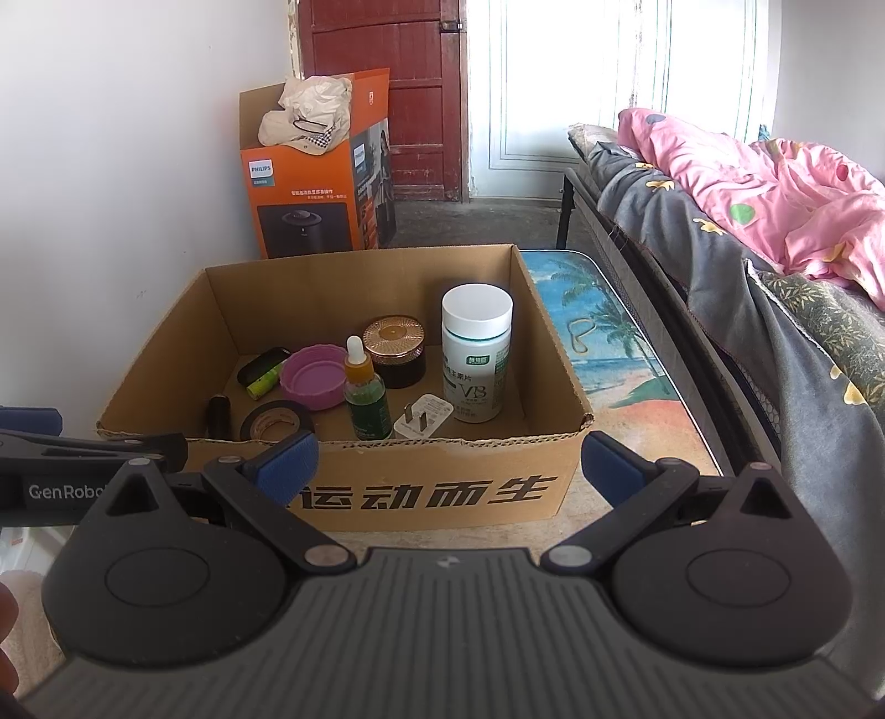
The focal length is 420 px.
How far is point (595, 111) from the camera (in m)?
1.70
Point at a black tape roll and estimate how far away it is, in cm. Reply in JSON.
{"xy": [277, 423], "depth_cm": 33.3}
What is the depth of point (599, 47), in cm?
149.6
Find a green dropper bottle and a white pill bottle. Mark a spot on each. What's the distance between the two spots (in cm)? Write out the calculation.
Green dropper bottle: at (365, 396), depth ≈ 29.5 cm
White pill bottle: at (477, 354), depth ≈ 29.4 cm
Gap across the image ≈ 8.6 cm
Depth gap = 29.5 − 29.4 = 0.1 cm
Distance = √(gap across the image² + depth gap²) = √(8.6² + 0.1²) = 8.6 cm
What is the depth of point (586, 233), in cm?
171.3
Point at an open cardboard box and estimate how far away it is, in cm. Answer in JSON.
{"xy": [432, 493], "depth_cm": 22.7}
